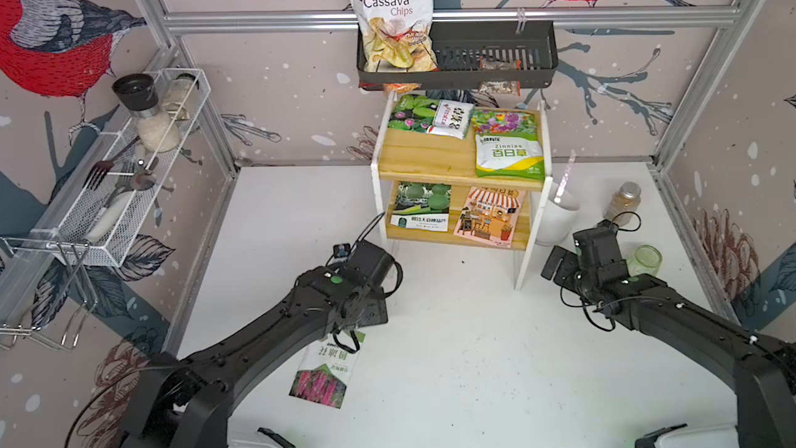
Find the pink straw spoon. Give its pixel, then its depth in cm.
(560, 189), 103.5 cm
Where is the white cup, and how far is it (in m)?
(569, 201), 1.028 m
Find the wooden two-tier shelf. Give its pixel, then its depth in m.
(454, 174), 0.755 m
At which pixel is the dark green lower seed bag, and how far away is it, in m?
(425, 207), 0.929 m
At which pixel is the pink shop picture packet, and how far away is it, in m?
(492, 215), 0.910 m
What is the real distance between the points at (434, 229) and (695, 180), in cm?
71.8
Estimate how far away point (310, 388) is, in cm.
85.3
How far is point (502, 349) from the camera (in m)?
0.900
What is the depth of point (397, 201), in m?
0.930
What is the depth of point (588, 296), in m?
0.741
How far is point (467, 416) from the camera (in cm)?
82.2
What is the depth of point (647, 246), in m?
0.968
